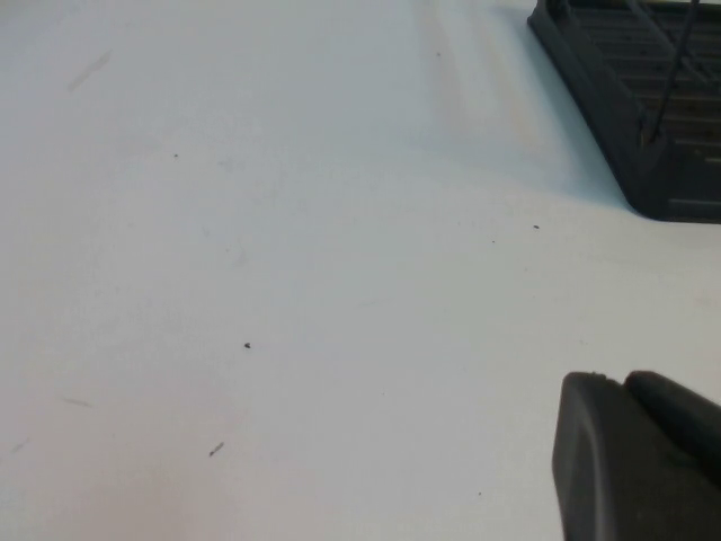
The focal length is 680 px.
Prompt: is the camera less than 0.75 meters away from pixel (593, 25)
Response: Yep.

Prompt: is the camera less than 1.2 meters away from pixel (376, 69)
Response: Yep.

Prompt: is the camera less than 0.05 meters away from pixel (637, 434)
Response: Nope.

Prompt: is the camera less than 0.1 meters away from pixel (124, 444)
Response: Nope.

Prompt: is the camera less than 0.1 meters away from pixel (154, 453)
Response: Nope.

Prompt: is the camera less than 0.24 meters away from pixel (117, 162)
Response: Nope.

